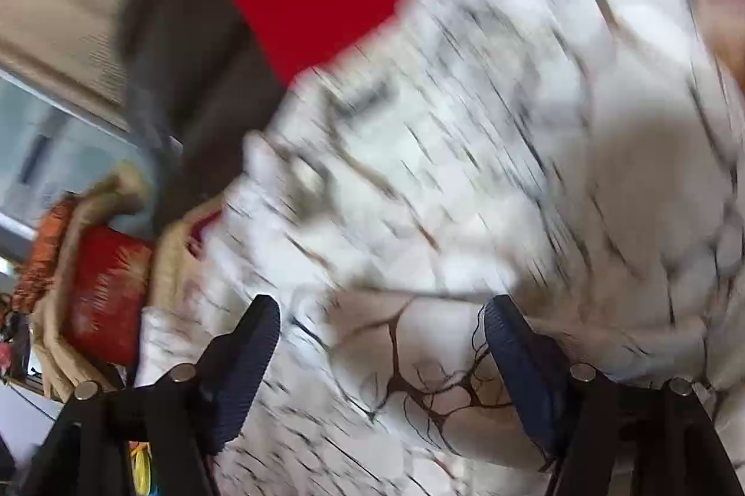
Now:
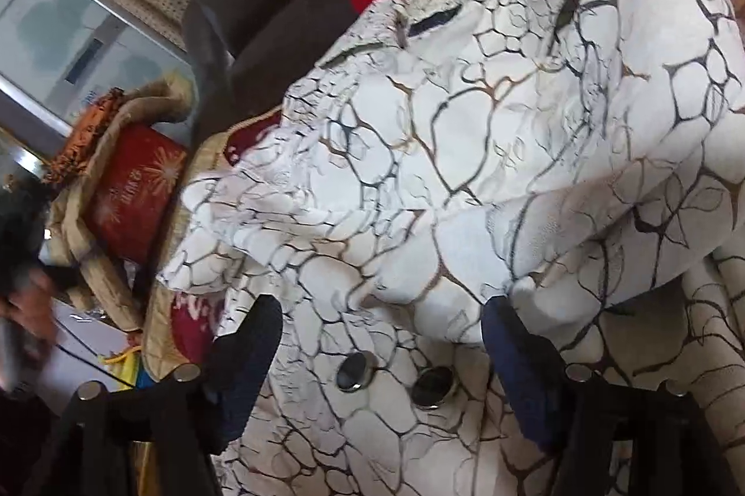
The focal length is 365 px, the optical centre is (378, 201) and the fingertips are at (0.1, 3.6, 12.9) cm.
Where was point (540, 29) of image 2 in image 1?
[487, 120]
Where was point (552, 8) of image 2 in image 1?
[498, 92]
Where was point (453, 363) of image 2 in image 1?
out of view
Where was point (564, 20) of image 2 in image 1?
[516, 114]
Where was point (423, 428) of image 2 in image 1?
out of view
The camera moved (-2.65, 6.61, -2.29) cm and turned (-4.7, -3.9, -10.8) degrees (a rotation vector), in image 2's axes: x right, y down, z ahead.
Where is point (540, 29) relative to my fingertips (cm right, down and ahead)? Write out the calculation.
Match in image 1: (487, 120)
Lens distortion: too large to triangulate
Depth by eye ≈ 19.9 cm
Right of the camera ≈ 10.4 cm
Down from the camera ≈ -11.1 cm
From the fingertips = (right, down, depth) - fingertips = (10.4, -11.1, 19.9) - (0.1, 3.6, 12.9) = (10.3, -14.7, 7.0) cm
Would the fingertips close on that exact spot? no
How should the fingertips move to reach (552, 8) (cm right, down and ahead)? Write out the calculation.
Match in image 1: (498, 92)
Lens distortion: too large to triangulate
Depth by eye ≈ 18.1 cm
Right of the camera ≈ 10.6 cm
Down from the camera ≈ -11.8 cm
From the fingertips = (right, down, depth) - fingertips = (10.6, -11.8, 18.1) - (0.1, 3.6, 12.9) = (10.5, -15.4, 5.2) cm
Would the fingertips close on that exact spot? no
